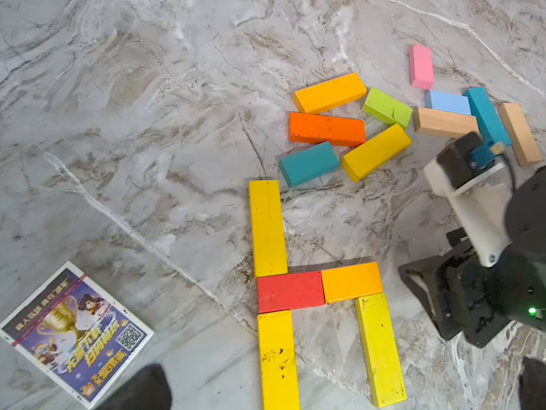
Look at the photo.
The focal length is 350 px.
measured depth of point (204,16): 44.2 cm
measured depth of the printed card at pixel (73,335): 30.8 cm
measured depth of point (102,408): 8.9 cm
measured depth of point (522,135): 42.7 cm
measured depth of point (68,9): 42.3 cm
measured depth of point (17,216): 35.0 cm
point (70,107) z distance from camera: 38.7 cm
